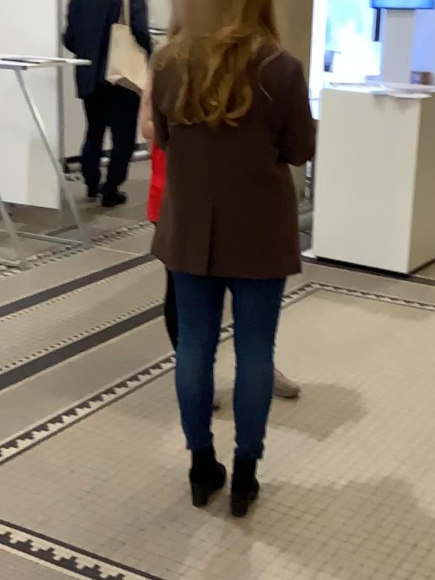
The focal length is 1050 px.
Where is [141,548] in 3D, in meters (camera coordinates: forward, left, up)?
(2.97, 0.21, -0.72)

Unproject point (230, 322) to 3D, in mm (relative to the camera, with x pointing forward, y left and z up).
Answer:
(3079, -38, -95)

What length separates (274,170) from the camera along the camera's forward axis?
2898 millimetres

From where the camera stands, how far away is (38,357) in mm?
4374

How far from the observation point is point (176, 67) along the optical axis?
2.88m

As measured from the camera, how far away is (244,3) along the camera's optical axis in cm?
282

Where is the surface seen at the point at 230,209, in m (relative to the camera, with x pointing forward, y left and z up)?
(2.90, -0.04, 0.22)

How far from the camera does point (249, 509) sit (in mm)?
3184

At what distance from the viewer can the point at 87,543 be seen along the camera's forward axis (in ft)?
9.81

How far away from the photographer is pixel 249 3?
282cm

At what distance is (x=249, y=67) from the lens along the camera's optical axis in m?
2.80

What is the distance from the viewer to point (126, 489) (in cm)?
329
